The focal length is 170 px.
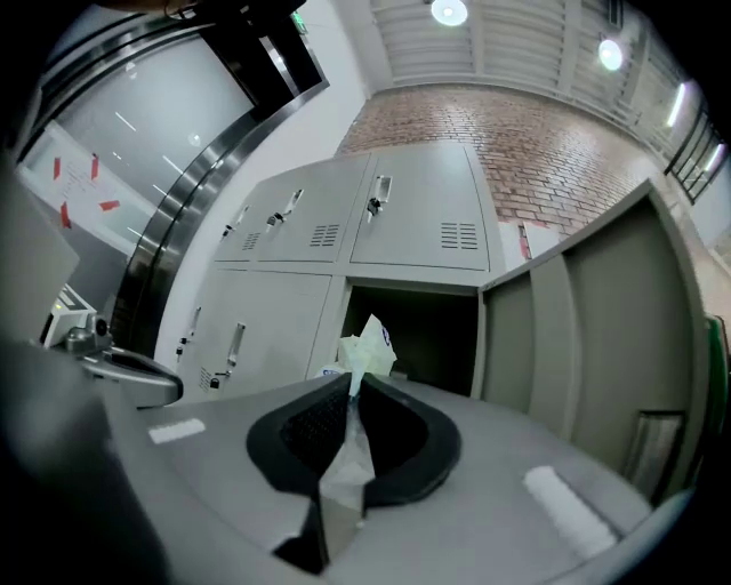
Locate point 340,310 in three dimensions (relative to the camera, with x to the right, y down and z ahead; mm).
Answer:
(-45, 38, 322)

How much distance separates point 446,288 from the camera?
0.915ft

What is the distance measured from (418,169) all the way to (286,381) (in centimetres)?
57.7

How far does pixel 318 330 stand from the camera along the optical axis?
1.017ft

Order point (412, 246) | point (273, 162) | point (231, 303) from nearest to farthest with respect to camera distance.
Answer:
point (412, 246) < point (231, 303) < point (273, 162)

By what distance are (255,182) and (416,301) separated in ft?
2.96

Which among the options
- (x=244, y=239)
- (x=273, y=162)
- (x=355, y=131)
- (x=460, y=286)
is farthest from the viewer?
(x=355, y=131)

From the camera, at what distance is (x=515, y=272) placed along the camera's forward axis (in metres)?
0.18

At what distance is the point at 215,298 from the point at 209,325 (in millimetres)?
84

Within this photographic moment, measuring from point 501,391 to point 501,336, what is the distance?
7.3cm

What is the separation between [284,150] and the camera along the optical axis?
2.624ft

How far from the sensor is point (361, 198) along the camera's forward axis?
0.40 meters

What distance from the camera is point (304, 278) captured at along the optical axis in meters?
0.36

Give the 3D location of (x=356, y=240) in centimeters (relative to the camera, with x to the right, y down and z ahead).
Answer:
(-1.6, -10.5, 35.7)

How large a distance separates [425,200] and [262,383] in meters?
0.53

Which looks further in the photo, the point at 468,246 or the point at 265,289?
the point at 265,289

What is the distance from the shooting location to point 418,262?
301mm

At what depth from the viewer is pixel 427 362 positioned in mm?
454

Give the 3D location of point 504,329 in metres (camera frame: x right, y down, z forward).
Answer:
(0.189, 0.054, 0.194)

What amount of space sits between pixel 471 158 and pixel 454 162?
5.8 centimetres

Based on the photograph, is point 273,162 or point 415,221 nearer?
point 415,221

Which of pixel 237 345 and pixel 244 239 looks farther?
pixel 244 239

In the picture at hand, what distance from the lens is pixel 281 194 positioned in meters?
0.53
